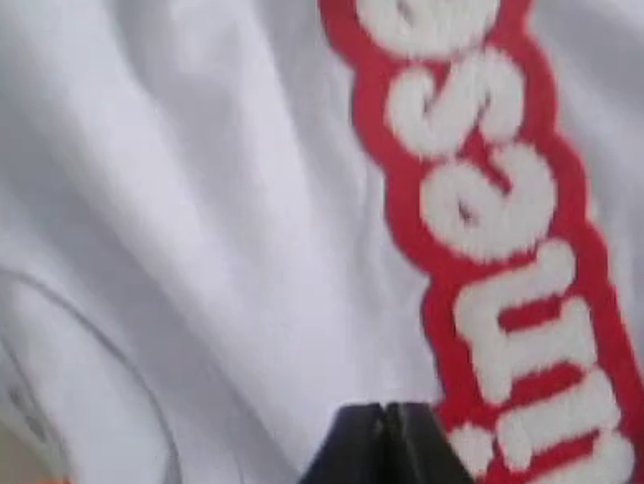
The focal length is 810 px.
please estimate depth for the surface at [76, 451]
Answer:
26.5 cm
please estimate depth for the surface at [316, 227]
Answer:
26.2 cm
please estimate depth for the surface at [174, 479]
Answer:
26.8 cm
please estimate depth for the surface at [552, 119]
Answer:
26.4 cm
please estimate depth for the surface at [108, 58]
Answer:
25.2 cm
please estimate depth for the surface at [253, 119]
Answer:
25.7 cm
